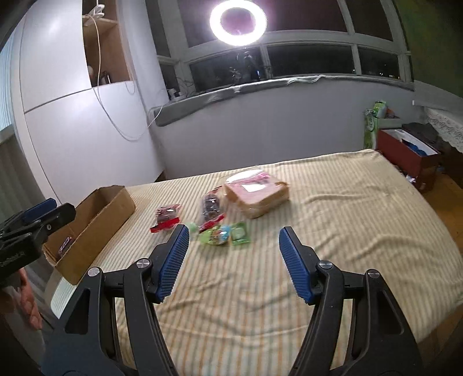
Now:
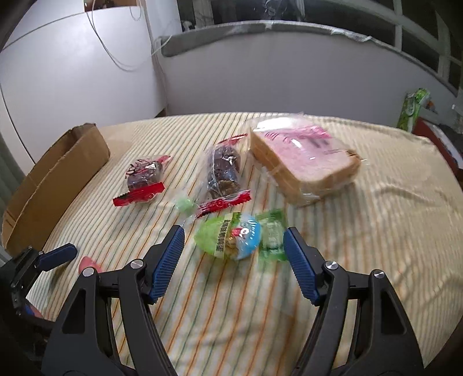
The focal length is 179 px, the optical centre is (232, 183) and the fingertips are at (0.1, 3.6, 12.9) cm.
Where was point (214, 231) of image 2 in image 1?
[208, 234]
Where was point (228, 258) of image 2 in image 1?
[215, 244]
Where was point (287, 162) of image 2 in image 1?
[241, 196]
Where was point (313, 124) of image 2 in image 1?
[261, 171]
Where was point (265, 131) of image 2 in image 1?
[231, 182]
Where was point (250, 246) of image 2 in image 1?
[226, 238]
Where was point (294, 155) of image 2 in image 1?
[245, 192]
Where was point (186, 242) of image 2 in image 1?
[194, 244]
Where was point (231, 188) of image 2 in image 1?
[215, 214]
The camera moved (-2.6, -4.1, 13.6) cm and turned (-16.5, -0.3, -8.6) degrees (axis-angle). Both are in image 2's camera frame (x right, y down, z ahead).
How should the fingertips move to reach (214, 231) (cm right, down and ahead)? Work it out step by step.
Same point in image 1: (208, 234)
Lens distortion: small
Corrected for the turn = (208, 234) rotated by (16.5, 0.3, 8.6) degrees = (206, 177)
Shift in y = 177 - 231 = -54 px
Pixels from centre = 177 - 183 = -6 px
Depth = (focal length × move down - pixels from centre × move ahead) / shift = (179 × (-4.1) - (-6) × 13.6) / (-54) = (-733.9 - (-81.6)) / (-54) = -652.3 / (-54) = 12.1 cm
Right of the camera ≈ -1.2 cm
Down from the camera ≈ 3.4 cm
Offset = (right, down, depth) - fingertips = (-1.2, 3.4, 12.1) - (0.1, 3.6, 12.9) = (-1.3, -0.2, -0.8) cm
Is that point where the fingertips would close? yes
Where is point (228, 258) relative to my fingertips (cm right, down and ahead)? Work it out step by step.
Same point in image 1: (215, 244)
Lens distortion: small
Corrected for the turn = (215, 244) rotated by (16.5, 0.3, 8.6) degrees = (212, 187)
Shift in y = 187 - 258 = -71 px
Pixels from centre = 187 - 183 = 4 px
Depth = (focal length × move down - pixels from centre × move ahead) / shift = (179 × (-4.1) - 4 × 13.6) / (-71) = (-733.9 - 54.4) / (-71) = -788.3 / (-71) = 11.1 cm
Right of the camera ≈ -0.2 cm
Down from the camera ≈ 5.0 cm
Offset = (right, down, depth) - fingertips = (-0.2, 5.0, 11.1) - (0.1, 3.6, 12.9) = (-0.3, 1.4, -1.8) cm
Is that point where the fingertips would close? yes
